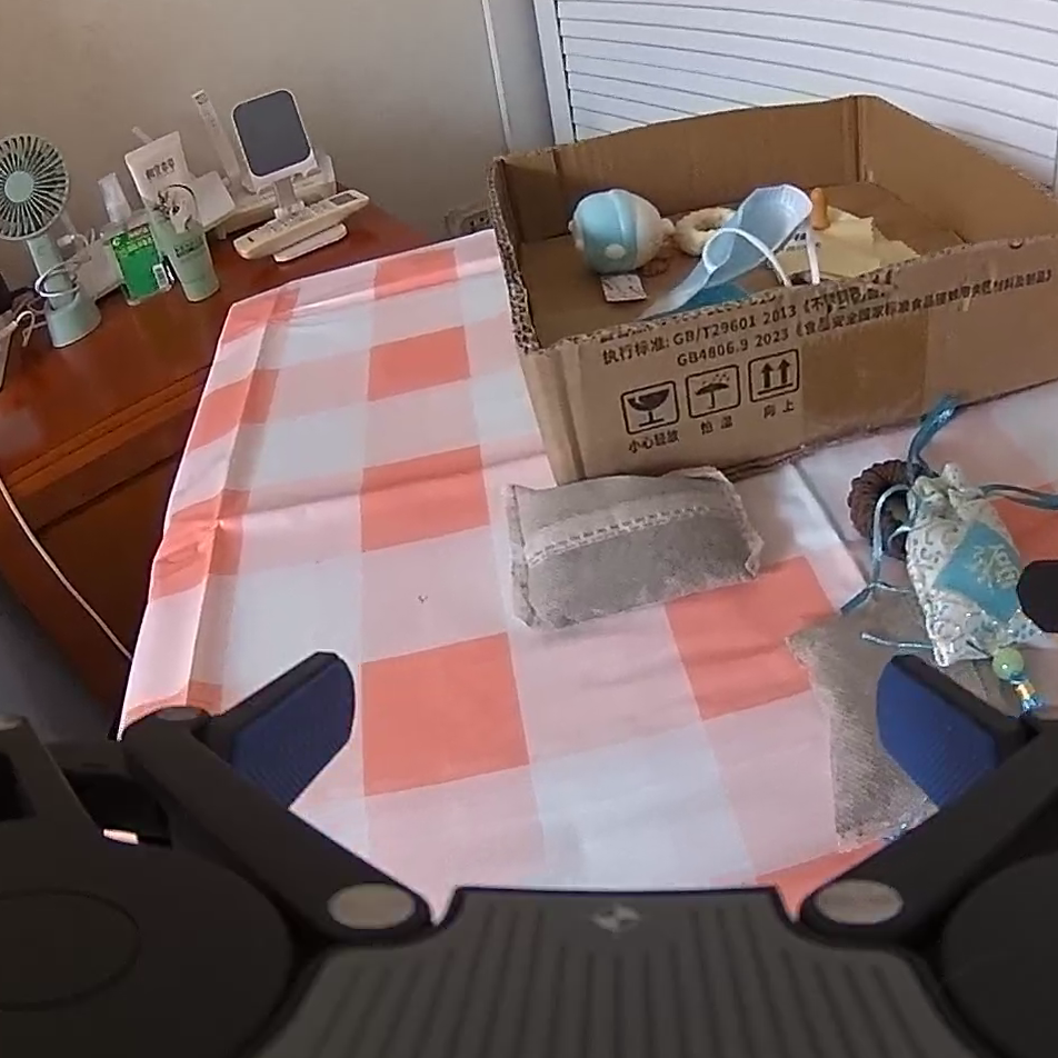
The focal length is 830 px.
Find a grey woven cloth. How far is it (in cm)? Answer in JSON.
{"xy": [602, 545], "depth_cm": 28.7}
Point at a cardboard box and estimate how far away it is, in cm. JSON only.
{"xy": [998, 303], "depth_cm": 30.7}
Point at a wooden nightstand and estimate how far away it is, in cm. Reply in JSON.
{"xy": [90, 425], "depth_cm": 54.7}
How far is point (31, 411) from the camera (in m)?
0.583
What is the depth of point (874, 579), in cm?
27.4
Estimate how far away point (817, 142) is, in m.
0.505
